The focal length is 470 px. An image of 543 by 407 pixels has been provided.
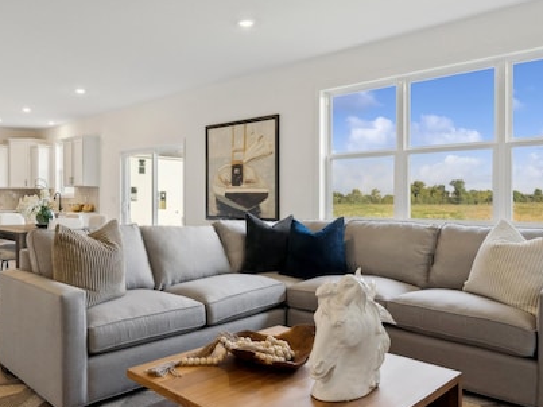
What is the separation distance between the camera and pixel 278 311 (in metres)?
3.31

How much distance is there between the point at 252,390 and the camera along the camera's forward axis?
172 centimetres

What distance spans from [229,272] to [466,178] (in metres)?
2.17

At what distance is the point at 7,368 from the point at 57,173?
693 cm

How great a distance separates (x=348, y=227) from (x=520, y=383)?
167 centimetres

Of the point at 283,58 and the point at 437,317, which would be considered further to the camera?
the point at 283,58

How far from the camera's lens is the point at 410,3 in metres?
3.62

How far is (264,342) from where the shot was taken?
6.62 ft

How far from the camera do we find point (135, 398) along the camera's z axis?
2.40m

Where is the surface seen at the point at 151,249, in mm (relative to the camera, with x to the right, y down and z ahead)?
(-848, 327, 3218)

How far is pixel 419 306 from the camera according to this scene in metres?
2.76

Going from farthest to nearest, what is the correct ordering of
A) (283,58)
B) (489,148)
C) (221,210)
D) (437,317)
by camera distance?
(221,210)
(283,58)
(489,148)
(437,317)

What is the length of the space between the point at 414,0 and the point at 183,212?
395 cm

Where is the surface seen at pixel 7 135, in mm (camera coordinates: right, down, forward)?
(-5400, -1393, 9069)

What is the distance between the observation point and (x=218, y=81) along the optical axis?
228 inches

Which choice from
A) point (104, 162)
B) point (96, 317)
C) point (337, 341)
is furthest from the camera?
point (104, 162)

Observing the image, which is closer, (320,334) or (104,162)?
(320,334)

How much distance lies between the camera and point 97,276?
2.46 metres

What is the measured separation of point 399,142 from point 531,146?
3.51 feet

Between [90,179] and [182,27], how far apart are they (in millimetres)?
4686

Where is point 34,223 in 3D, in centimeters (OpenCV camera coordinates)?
(-295, 24, 554)

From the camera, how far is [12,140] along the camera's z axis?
8.73 m
